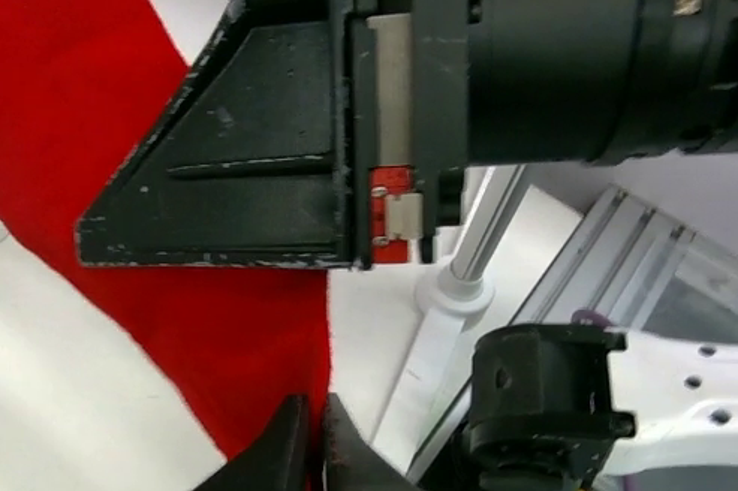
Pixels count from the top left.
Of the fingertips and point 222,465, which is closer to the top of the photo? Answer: The fingertips.
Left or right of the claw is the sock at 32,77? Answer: Left.
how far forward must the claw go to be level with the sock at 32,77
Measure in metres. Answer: 0.084 m.
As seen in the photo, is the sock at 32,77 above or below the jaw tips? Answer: Above.
